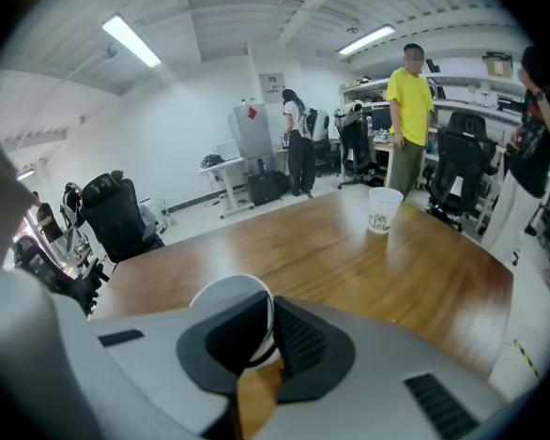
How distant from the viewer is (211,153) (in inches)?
94.36

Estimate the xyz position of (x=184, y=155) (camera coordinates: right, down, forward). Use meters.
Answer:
(-1.700, -1.228, 2.243)

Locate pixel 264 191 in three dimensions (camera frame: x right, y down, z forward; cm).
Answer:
(-16.2, -42.7, 210.6)

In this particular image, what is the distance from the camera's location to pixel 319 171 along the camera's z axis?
3021mm

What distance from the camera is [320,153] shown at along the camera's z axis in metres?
2.811

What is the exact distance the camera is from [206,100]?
6.320 ft

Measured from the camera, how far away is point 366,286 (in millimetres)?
197

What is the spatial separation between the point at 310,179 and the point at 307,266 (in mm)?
2056

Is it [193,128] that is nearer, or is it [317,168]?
[193,128]

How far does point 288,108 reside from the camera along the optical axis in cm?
158.1

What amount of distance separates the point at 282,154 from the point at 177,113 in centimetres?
209.5

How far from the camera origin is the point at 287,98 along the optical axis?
1.587 m

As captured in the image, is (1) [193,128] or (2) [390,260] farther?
(1) [193,128]

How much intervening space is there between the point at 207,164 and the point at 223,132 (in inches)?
43.24

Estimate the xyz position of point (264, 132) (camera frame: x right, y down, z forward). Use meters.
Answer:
(-0.167, -1.417, 2.074)

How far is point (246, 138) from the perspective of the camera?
199.0 cm

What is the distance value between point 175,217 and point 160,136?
1591 millimetres

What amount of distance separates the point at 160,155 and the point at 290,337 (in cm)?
323.1

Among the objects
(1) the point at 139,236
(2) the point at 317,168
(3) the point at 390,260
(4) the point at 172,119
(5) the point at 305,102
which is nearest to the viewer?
(3) the point at 390,260

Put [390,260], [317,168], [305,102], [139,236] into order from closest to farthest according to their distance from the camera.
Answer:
[390,260]
[139,236]
[305,102]
[317,168]

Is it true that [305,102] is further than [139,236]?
Yes

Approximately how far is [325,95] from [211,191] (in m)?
3.244

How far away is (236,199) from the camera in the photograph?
8.241 ft
